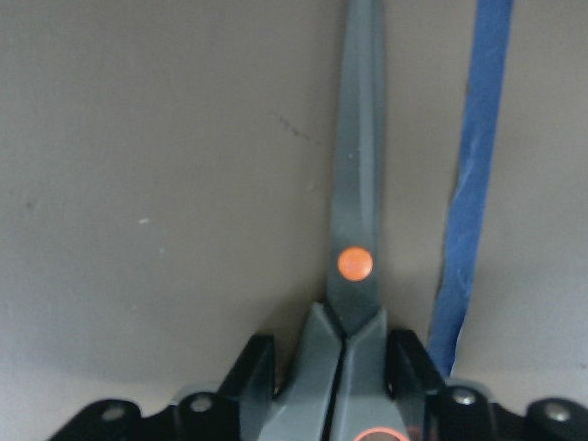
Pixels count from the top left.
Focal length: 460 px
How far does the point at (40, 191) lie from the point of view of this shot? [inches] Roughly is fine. 5
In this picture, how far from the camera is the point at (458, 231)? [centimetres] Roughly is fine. 14
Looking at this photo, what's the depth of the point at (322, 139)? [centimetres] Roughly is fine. 13
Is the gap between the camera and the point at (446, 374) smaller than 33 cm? yes
